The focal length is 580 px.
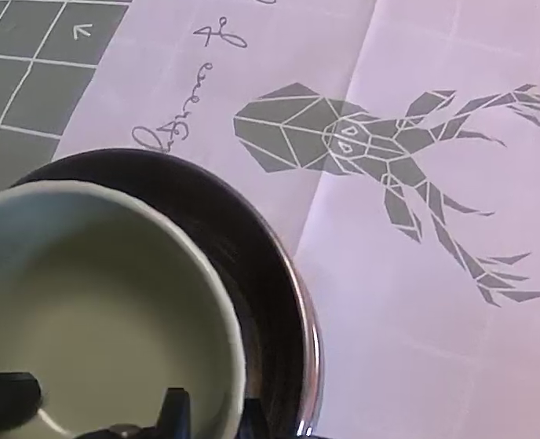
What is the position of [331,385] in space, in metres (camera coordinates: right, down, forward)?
(0.026, 0.068, 0.237)

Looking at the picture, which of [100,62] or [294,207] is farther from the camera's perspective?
[100,62]

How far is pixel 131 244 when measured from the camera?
0.146 metres

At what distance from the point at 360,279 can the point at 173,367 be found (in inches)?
4.67

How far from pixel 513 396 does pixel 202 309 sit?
0.494 feet

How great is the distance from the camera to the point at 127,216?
0.461 ft

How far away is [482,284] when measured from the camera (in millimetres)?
240

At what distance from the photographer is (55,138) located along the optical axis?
309mm

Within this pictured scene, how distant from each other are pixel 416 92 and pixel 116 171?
0.168 m

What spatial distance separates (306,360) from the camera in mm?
143

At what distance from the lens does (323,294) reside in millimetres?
251

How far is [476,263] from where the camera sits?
0.244 meters

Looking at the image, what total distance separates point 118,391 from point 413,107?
7.57 inches

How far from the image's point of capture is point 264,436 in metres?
0.110

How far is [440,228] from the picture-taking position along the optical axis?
9.91 inches

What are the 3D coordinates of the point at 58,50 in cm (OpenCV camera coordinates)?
(-12.6, -10.5, 33.4)

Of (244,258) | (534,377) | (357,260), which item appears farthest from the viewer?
(357,260)

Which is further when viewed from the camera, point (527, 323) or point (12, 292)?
point (527, 323)

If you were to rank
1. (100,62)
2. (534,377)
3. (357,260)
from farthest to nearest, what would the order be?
(100,62) → (357,260) → (534,377)

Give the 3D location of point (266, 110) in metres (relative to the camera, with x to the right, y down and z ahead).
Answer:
(-0.001, -0.054, 0.289)

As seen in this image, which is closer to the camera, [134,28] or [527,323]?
[527,323]

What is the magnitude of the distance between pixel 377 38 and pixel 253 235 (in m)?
0.178

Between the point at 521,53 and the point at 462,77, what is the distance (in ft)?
0.121
